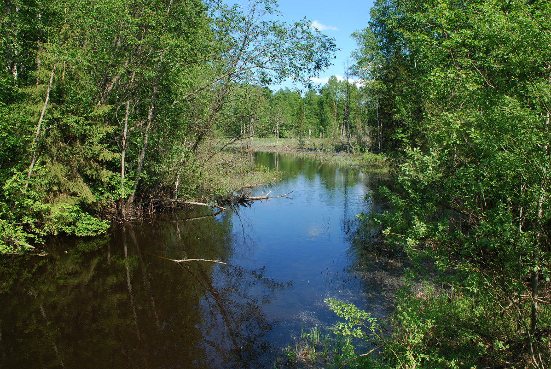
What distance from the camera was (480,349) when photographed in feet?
16.7

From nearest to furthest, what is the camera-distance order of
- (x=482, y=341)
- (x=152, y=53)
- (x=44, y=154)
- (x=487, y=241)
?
(x=487, y=241) → (x=482, y=341) → (x=44, y=154) → (x=152, y=53)

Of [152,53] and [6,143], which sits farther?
[152,53]

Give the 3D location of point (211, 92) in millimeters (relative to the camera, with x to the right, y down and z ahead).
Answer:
(-3164, -4585, 17141)

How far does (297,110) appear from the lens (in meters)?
70.2

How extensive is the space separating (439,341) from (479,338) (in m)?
0.84

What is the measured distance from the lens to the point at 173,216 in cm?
1700

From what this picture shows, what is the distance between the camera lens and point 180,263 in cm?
1103

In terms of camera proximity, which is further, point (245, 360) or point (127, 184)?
point (127, 184)

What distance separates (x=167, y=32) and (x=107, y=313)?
36.8ft

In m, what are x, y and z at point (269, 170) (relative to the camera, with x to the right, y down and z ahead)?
(-0.48, -1.21, 30.16)

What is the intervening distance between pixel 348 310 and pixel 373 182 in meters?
20.2

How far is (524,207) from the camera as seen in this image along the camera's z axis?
4.73m

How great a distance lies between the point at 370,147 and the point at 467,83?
33302 millimetres

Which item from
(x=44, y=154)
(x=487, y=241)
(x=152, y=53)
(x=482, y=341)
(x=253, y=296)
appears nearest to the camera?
(x=487, y=241)

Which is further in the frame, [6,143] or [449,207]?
[6,143]

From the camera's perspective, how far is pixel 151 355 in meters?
6.43

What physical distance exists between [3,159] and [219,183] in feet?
30.1

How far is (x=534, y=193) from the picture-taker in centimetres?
406

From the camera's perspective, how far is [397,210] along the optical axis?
6133 mm

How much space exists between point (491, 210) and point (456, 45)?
3.12 meters

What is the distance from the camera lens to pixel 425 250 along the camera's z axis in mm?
5348

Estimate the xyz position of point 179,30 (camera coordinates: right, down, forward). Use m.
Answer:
(-4.05, -6.49, 14.49)
